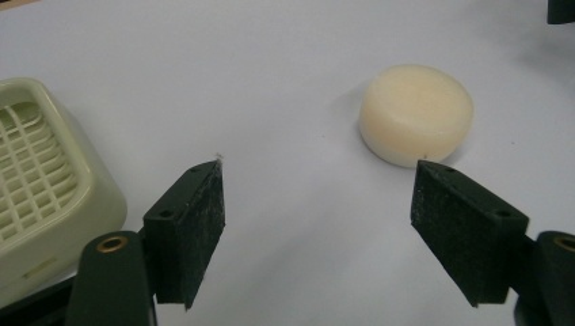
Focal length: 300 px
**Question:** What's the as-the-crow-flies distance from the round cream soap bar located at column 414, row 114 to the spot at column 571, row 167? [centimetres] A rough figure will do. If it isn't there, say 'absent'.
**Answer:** 12

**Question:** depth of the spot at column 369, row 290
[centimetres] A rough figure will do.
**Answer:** 15

